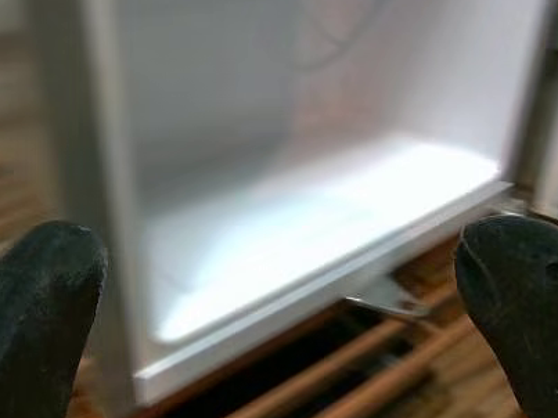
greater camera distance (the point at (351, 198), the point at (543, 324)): the point at (351, 198)
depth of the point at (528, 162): 49.2 cm
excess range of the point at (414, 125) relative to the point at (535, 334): 47.9 cm
